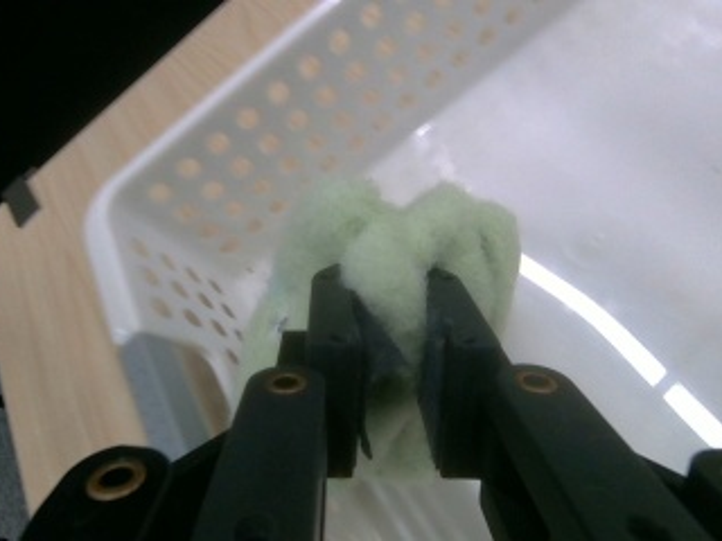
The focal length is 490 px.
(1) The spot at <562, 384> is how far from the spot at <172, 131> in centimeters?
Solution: Approx. 16.1 centimetres
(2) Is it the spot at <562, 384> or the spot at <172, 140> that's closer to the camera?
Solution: The spot at <562, 384>
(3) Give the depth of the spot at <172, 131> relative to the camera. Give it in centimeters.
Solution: Approx. 17.8 centimetres
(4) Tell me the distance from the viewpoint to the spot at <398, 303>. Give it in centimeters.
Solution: Approx. 9.0 centimetres
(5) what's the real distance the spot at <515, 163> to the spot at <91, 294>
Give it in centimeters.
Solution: Approx. 24.0 centimetres
